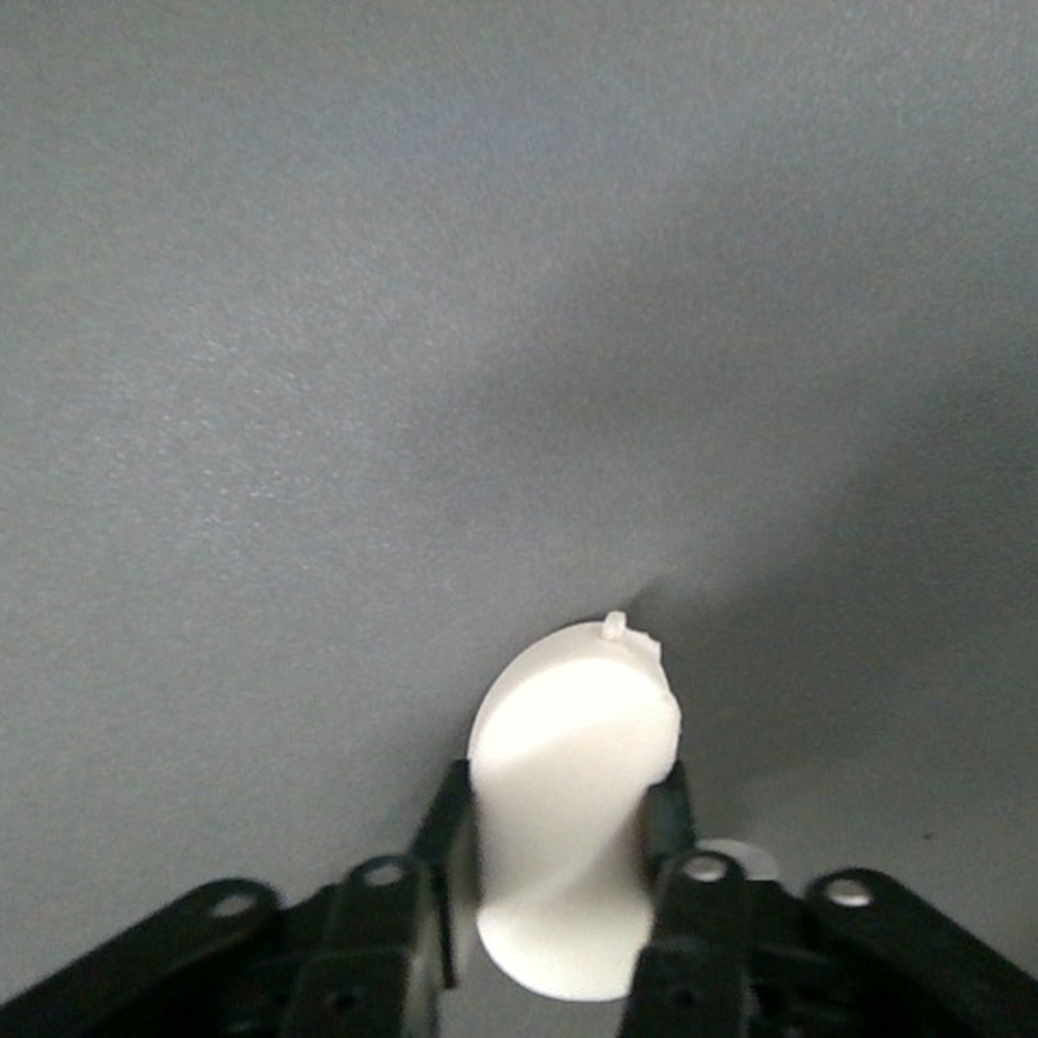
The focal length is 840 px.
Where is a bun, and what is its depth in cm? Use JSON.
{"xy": [569, 734], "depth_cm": 15.1}
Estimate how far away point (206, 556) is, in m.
0.169
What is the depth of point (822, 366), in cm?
17.0
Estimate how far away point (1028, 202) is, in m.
0.166
